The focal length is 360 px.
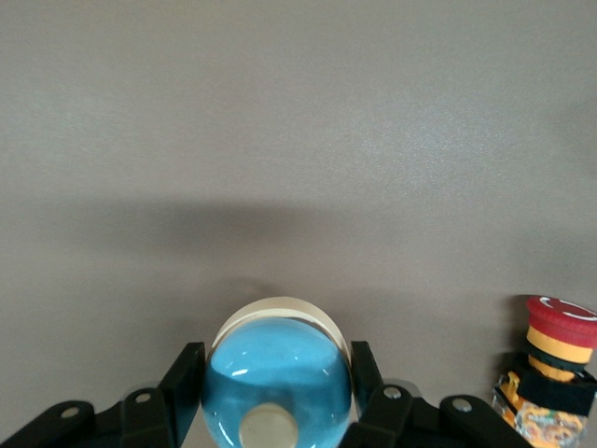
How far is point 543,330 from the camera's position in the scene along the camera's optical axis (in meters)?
0.18

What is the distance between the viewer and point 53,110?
209 millimetres

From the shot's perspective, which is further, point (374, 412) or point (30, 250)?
point (30, 250)

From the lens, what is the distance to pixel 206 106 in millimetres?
205

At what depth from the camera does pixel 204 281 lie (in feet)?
0.70

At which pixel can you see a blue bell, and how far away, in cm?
(280,379), 12.0 cm

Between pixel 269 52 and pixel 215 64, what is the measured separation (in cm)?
3.1

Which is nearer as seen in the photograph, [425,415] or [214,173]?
[425,415]

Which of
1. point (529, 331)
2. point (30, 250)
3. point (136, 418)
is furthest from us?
point (30, 250)

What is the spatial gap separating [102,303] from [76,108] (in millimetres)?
117

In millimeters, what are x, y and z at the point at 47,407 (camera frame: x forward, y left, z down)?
(228, 161, 116)

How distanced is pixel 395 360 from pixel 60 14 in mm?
278

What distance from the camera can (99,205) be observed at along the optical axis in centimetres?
21.3

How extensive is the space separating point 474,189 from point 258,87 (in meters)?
0.13

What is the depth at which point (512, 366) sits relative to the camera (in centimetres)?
20.0

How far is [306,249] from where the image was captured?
20.9 cm

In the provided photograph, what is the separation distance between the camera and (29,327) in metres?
0.22

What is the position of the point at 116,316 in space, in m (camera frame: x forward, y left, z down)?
(0.219, 0.113, 0.056)
